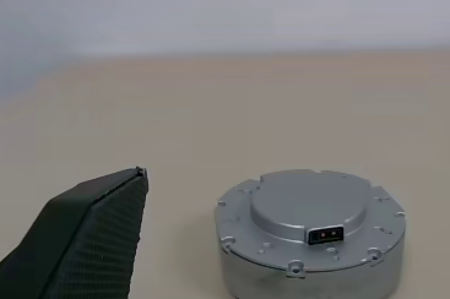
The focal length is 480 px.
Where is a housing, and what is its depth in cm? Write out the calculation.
Position in the image: (309, 261)
Endpoints: (220, 245), (404, 245)
Span in pixels = 404 − 220 = 184 px
Real span ≈ 8.0 cm
Distance from the camera = focal length × real span / span in pixels = 480 × 8.0 / 184 = 20.9 cm
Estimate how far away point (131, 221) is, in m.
0.092
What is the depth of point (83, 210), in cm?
7.3
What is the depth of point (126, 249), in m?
0.089
